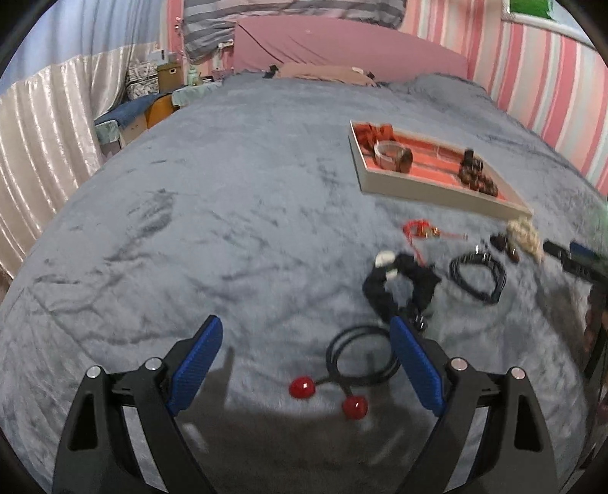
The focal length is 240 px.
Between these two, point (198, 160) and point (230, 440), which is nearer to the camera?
point (230, 440)

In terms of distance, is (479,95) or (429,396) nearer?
(429,396)

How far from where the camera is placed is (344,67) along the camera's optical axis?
137.4 cm

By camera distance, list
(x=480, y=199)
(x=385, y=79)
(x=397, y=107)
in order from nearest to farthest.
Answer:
(x=480, y=199) < (x=397, y=107) < (x=385, y=79)

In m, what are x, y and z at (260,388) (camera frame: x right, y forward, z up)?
(-0.028, 0.127, -0.089)

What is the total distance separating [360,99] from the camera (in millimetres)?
787

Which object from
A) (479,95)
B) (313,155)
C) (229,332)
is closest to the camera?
(229,332)

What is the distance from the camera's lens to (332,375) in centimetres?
13.7

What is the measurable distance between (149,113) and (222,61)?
74.2 cm

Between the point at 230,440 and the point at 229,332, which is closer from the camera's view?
the point at 230,440

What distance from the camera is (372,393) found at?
0.128 meters

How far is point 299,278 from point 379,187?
16.6 cm

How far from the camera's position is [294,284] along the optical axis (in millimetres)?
186

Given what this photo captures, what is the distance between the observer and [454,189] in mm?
262

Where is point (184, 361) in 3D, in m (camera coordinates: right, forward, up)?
(-0.045, 0.072, -0.043)

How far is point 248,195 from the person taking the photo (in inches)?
10.54

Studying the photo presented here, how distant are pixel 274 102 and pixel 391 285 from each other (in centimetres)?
68.7

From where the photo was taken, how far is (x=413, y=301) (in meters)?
0.168

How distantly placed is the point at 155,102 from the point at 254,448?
1.970 metres

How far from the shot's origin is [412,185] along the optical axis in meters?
0.270

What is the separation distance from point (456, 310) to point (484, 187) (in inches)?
11.33

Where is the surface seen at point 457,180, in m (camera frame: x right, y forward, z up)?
(0.284, 0.357, 0.124)

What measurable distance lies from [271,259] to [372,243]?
9.9 cm
